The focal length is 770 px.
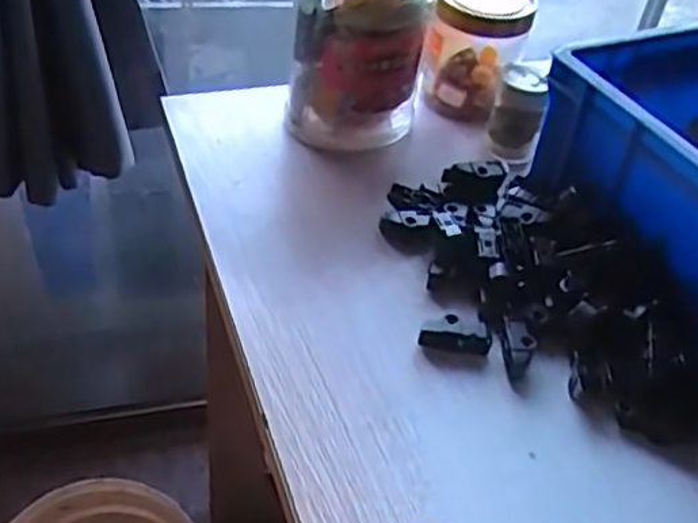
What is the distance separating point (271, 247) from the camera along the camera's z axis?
0.58 m

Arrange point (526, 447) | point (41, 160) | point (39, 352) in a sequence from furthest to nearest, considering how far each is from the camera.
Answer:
1. point (39, 352)
2. point (41, 160)
3. point (526, 447)

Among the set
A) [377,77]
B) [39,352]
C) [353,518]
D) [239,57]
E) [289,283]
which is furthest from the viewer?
[39,352]

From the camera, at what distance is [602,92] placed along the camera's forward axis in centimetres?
53.2

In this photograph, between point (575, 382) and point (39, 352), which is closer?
point (575, 382)

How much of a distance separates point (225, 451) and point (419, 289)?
0.81 m

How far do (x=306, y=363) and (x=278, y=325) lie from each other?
0.04 m

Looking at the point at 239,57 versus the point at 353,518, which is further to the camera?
the point at 239,57

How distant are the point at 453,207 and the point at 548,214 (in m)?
0.07

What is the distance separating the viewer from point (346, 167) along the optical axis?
2.163 feet

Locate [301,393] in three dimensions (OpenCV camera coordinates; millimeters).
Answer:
(-30, 83, 480)

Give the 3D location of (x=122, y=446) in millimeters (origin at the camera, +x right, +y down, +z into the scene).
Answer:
(-404, 330, 1354)

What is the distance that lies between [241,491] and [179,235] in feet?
1.49

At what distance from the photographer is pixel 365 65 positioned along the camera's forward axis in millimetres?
615

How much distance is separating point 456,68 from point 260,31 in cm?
49.9

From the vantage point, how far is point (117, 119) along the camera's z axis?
674 millimetres

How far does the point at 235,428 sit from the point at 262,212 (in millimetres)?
753

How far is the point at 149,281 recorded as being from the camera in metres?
1.41

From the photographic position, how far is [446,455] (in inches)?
17.88

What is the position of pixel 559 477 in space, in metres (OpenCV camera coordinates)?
(0.123, 0.127, 0.455)

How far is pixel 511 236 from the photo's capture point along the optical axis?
55.7 centimetres

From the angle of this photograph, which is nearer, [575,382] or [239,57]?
[575,382]

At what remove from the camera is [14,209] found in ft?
3.26
